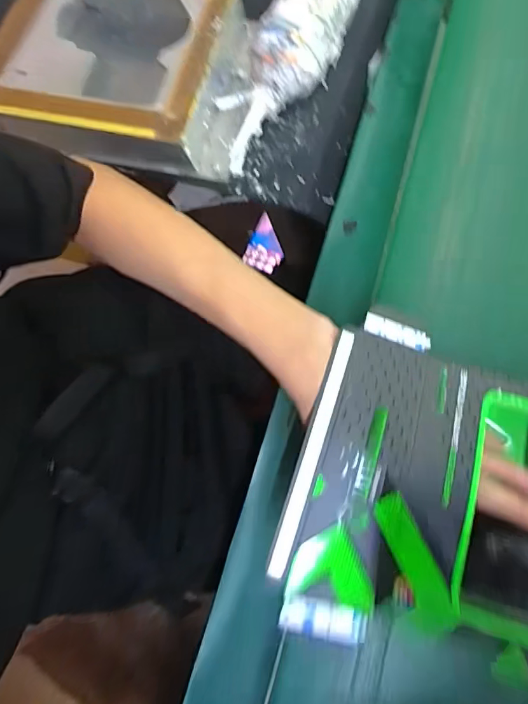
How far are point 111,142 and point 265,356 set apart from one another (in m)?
0.271

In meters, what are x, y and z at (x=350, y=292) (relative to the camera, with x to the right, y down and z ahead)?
(0.083, -0.058, 0.388)

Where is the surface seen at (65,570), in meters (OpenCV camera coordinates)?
(-0.151, 0.166, 0.439)

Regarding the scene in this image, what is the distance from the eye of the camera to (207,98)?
407 millimetres

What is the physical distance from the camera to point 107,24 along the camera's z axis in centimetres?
46.1

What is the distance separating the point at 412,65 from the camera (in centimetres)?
37.9

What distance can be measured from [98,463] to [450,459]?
340 millimetres

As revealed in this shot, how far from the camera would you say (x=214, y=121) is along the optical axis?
42.2cm

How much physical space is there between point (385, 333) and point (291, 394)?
0.252ft

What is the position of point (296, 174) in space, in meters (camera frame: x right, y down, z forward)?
(0.036, -0.180, 0.408)

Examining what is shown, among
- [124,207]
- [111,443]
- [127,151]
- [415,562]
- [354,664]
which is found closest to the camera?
[415,562]

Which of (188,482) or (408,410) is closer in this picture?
(408,410)

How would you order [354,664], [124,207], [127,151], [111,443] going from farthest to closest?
[111,443] → [127,151] → [354,664] → [124,207]

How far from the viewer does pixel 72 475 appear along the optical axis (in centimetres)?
46.9

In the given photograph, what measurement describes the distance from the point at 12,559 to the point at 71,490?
0.251ft

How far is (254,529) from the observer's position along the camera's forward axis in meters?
0.363

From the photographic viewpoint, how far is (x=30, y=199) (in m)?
0.290

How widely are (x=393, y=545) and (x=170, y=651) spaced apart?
783 mm

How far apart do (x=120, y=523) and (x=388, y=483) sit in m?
0.293

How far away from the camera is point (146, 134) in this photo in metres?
0.374

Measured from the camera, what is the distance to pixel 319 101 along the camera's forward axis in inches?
16.23

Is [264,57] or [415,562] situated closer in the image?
[415,562]
